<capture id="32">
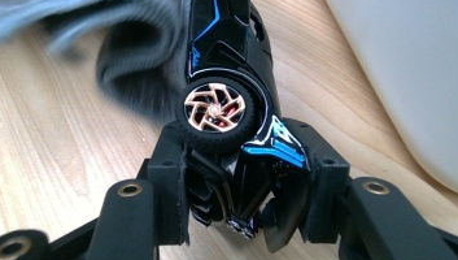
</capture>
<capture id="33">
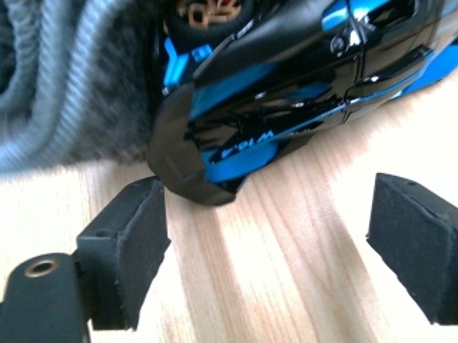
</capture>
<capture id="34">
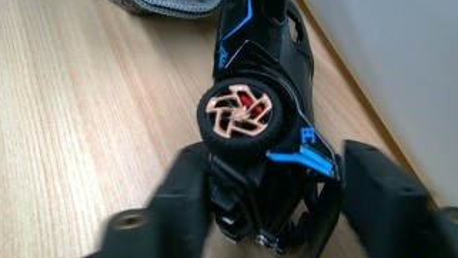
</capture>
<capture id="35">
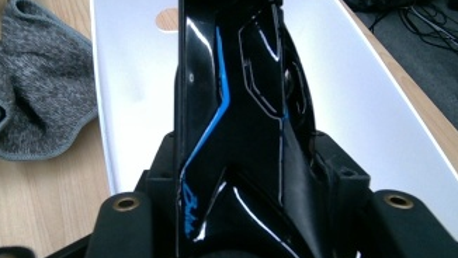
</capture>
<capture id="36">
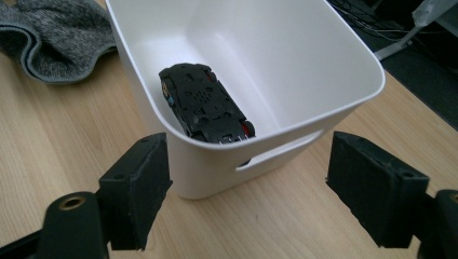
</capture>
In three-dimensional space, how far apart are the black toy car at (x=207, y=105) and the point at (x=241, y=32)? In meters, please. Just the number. 0.160
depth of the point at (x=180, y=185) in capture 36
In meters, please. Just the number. 0.205
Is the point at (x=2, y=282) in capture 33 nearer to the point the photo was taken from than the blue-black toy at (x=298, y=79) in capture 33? nope
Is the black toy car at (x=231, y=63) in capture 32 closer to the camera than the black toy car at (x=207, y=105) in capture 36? yep
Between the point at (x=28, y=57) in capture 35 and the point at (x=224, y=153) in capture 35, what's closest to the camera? point at (x=224, y=153) in capture 35
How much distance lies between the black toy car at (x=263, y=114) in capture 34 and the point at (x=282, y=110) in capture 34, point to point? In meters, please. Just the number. 0.005
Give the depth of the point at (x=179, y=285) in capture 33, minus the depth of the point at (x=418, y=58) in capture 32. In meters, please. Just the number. -0.020
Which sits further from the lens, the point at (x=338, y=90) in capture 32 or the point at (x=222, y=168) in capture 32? point at (x=338, y=90) in capture 32
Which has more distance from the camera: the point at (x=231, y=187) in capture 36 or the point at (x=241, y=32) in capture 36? point at (x=241, y=32) in capture 36
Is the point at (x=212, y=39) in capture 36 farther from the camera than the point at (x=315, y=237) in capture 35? yep
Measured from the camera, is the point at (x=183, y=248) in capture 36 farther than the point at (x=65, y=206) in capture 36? yep
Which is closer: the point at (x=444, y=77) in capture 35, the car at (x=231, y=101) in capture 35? car at (x=231, y=101) in capture 35
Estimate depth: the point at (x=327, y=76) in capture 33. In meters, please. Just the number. 0.088
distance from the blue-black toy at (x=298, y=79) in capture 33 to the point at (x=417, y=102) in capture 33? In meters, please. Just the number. 0.078
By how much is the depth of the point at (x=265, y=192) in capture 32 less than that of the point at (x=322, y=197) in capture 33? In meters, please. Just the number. 0.039
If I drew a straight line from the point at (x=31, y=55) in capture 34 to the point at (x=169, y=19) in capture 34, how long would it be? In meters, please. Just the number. 0.080
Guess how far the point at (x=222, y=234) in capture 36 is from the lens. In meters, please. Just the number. 0.240
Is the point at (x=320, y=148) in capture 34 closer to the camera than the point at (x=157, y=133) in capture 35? yep
